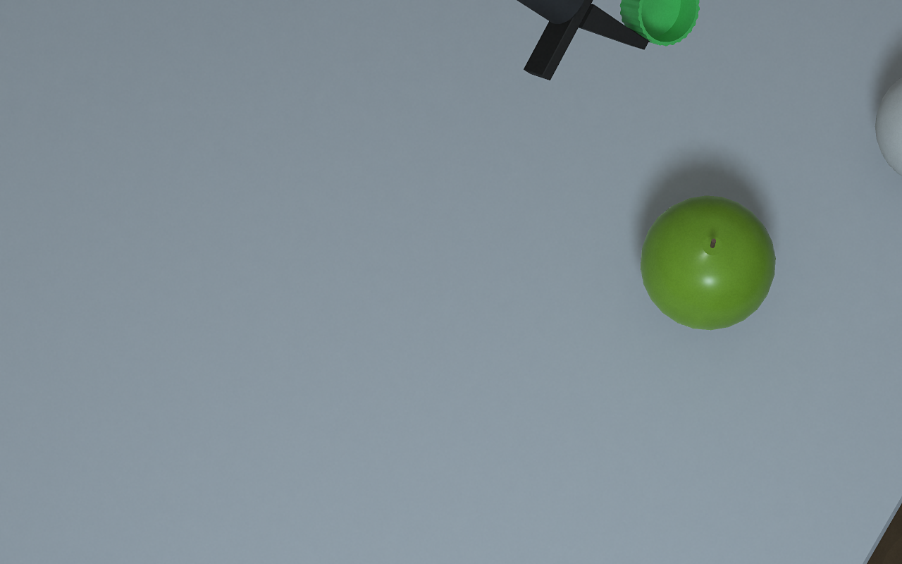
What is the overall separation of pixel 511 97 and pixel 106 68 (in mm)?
233

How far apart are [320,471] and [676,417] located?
200mm

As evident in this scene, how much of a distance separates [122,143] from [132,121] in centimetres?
1.4

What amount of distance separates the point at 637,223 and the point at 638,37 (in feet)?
0.516

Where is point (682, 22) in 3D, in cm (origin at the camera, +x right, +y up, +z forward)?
(12.3, 13.8, 165.8)

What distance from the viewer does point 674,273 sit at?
1.690 metres

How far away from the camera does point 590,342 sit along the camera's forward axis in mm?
1744

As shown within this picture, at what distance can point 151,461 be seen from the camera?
172.8cm

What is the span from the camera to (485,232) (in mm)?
1761

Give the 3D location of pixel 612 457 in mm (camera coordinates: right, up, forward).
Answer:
(90, -97, 1726)

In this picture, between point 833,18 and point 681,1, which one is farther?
point 833,18

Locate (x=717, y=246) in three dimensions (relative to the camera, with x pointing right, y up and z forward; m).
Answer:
(0.145, 0.019, 1.687)

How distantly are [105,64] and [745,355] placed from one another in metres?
0.403

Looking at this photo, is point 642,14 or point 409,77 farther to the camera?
point 409,77

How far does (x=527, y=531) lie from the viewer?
171.6 centimetres

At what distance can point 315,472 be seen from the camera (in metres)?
1.725

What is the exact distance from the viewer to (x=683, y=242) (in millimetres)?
1690

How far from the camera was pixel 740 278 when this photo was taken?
168.8 cm

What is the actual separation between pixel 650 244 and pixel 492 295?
0.101 meters

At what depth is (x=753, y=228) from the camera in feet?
5.574
